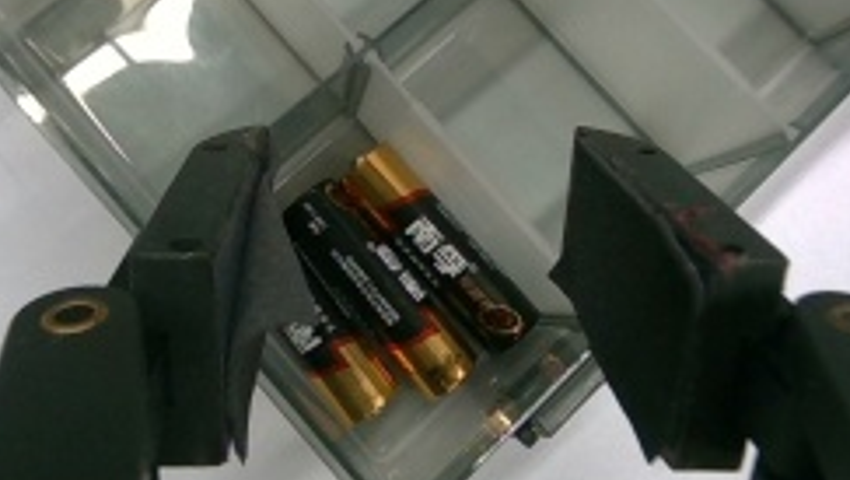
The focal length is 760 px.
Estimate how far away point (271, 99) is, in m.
0.17
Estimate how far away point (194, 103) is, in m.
0.17
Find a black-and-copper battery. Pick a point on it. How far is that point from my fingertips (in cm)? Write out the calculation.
Where the fingertips would meet: pixel (411, 205), depth ≈ 11.4 cm
Black-and-copper battery: pixel (355, 261), depth ≈ 15.3 cm
Forward = object depth − fingertip depth = 15.3 − 11.4 = 3.9 cm
Right of the fingertips ≈ -0.8 cm
Down from the fingertips ≈ 1.4 cm
Total distance = √(forward² + right² + down²) = √(3.9² + (-0.8)² + 1.4²) = 4.2 cm
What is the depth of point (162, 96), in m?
0.17
